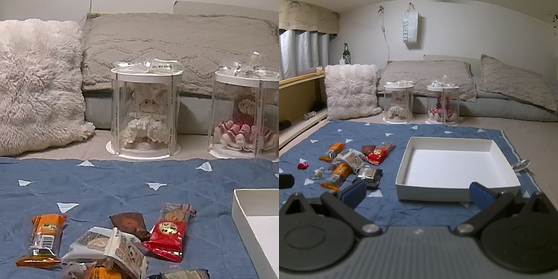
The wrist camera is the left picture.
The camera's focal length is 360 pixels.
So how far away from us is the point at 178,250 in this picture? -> By my estimate, the point at 178,250 is 503 millimeters from the camera.
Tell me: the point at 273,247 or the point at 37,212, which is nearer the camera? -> Between the point at 273,247 and the point at 37,212, the one closer to the camera is the point at 273,247.
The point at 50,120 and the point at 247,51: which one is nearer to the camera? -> Between the point at 50,120 and the point at 247,51, the one that comes first in depth is the point at 50,120.
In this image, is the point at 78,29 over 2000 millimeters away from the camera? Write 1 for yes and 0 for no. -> 0
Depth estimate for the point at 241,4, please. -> From the viewpoint of this photo, the point at 241,4 is 1353 millimeters away.
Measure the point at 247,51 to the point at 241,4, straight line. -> Straight-line distance, the point at 247,51 to the point at 241,4: 334 millimeters.
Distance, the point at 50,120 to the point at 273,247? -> The segment joining the point at 50,120 and the point at 273,247 has a length of 633 millimeters.
